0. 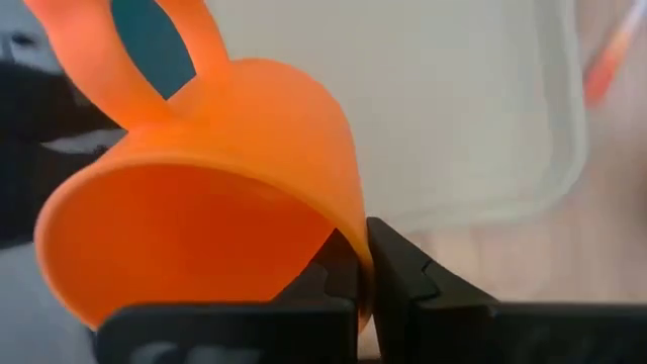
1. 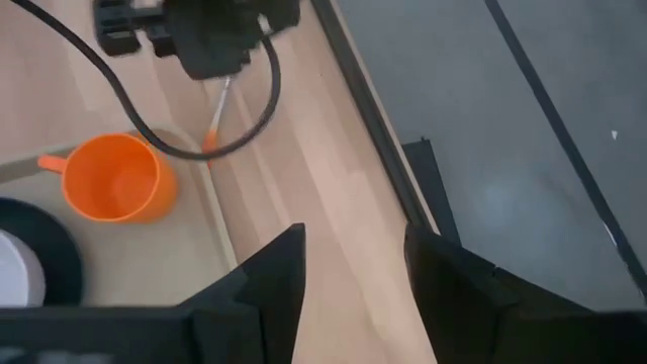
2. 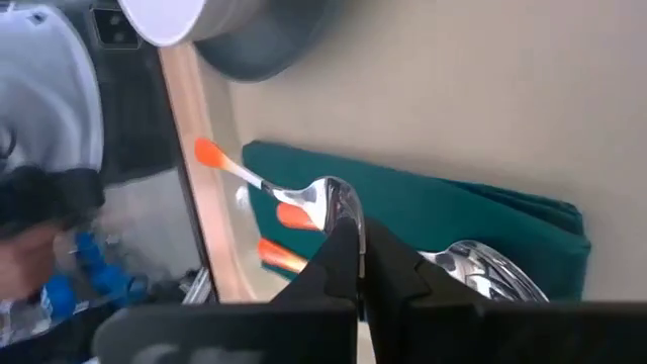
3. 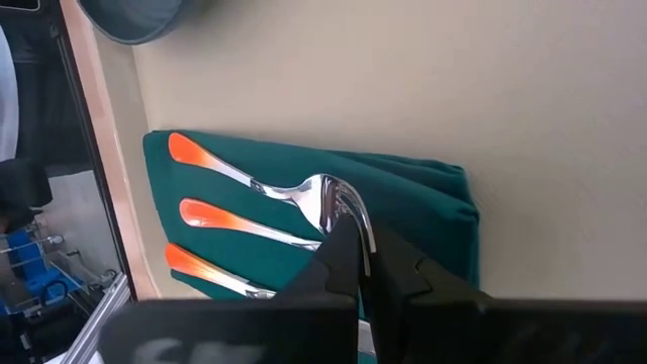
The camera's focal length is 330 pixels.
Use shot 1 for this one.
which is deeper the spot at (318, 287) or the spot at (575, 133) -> The spot at (575, 133)
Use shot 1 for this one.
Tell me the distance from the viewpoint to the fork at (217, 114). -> About 16.9 in
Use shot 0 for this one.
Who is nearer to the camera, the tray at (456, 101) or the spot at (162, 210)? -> The spot at (162, 210)
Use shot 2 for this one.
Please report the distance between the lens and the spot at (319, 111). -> About 8.8 in
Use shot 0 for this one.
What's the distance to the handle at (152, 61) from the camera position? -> About 16.1 in
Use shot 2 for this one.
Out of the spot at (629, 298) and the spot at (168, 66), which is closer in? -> The spot at (629, 298)
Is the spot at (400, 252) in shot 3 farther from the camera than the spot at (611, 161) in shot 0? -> No
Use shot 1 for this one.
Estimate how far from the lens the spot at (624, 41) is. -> About 68.3 in
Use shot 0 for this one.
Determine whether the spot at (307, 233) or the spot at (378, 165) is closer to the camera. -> The spot at (307, 233)
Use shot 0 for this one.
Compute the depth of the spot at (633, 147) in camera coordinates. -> About 11.6 in
